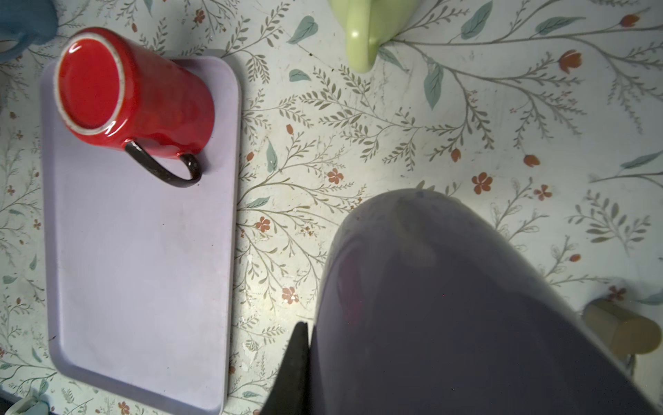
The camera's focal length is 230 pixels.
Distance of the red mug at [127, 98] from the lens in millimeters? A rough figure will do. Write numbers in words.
one hundred sixty-eight millimetres
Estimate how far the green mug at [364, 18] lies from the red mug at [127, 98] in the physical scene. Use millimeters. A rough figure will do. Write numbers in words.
one hundred seventy millimetres
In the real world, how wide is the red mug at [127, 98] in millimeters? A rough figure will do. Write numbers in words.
eighty millimetres
